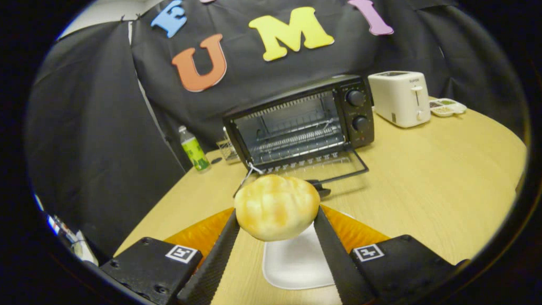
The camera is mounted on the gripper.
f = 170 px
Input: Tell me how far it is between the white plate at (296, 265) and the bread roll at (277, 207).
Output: 13.6 cm
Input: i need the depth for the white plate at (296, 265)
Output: 17.2 cm
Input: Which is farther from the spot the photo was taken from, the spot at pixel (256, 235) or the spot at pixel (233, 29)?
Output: the spot at pixel (233, 29)
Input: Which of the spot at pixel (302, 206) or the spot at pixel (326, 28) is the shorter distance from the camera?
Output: the spot at pixel (302, 206)
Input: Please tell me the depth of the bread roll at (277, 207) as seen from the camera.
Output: 11.7 cm
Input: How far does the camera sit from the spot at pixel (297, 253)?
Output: 19.2 cm
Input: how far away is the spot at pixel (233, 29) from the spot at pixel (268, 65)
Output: 31.2 cm
